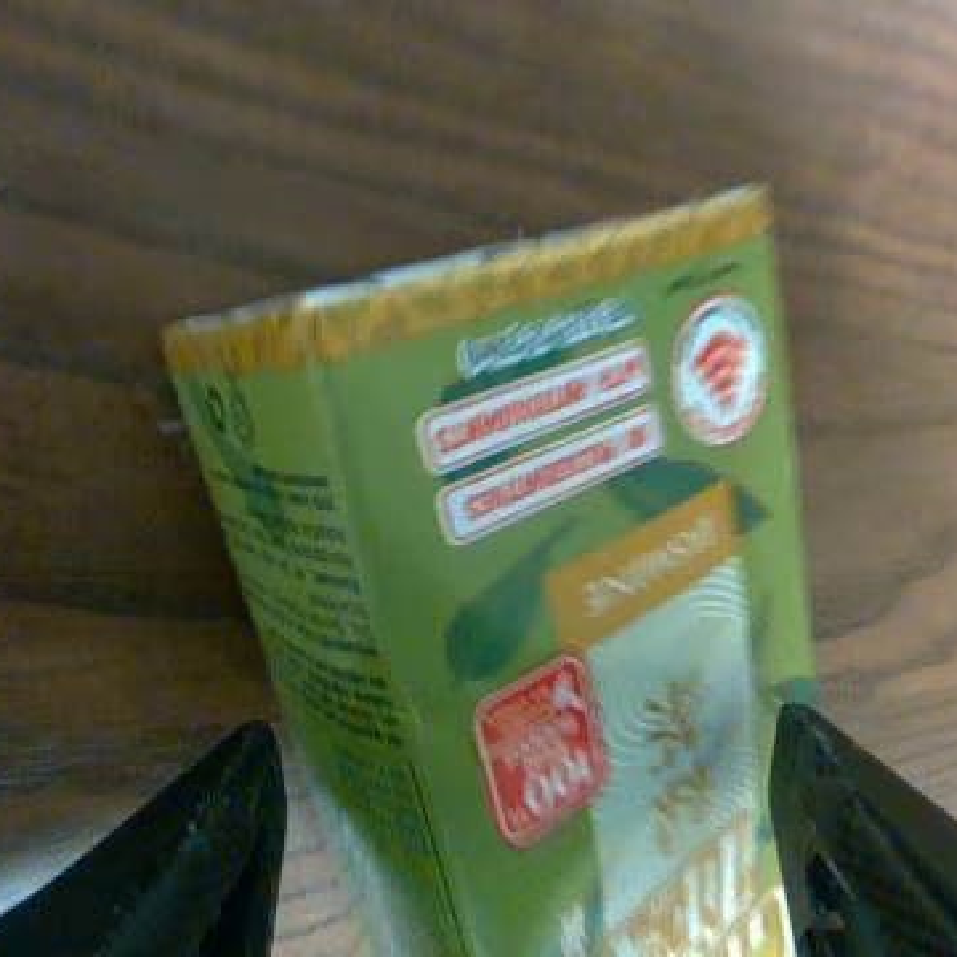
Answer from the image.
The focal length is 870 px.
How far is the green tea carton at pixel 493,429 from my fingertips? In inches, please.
Around 1.7 in to the green tea carton at pixel 493,429.

